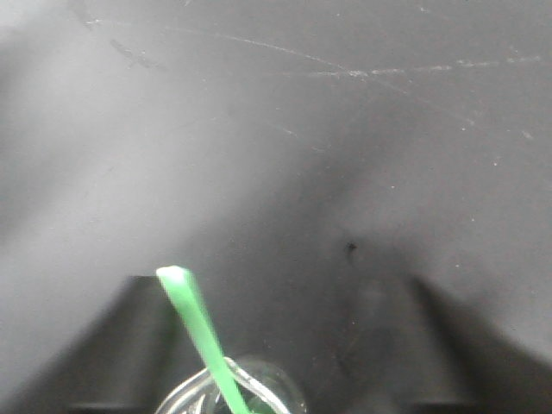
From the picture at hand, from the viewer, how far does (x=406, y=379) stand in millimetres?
173

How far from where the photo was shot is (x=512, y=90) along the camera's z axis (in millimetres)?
203

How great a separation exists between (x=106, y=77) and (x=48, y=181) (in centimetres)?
6.1

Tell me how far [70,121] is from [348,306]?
0.544 feet

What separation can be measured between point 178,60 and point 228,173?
69 millimetres

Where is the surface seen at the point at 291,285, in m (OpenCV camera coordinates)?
(0.008, 0.040, 0.189)

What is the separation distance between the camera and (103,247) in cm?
20.1

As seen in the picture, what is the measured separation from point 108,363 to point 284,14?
19.5 centimetres

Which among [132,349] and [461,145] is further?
[461,145]

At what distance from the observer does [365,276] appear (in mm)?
187

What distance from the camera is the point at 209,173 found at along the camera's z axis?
20.5 centimetres

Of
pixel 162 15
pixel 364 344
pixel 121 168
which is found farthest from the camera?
pixel 162 15

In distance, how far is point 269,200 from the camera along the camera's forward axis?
0.654 ft

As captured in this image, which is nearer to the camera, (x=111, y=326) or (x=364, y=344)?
(x=111, y=326)

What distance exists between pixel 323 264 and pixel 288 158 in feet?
0.17

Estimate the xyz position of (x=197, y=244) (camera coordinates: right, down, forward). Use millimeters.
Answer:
(-36, 23, 197)

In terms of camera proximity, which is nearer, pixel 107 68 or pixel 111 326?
pixel 111 326

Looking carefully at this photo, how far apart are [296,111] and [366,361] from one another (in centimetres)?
11.8

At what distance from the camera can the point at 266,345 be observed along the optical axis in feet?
0.60

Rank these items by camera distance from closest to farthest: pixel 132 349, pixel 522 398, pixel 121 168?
pixel 522 398 < pixel 132 349 < pixel 121 168

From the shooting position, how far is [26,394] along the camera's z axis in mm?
71

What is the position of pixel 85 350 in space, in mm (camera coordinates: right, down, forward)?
(-37, 30, 83)

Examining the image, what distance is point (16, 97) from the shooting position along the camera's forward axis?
227 millimetres
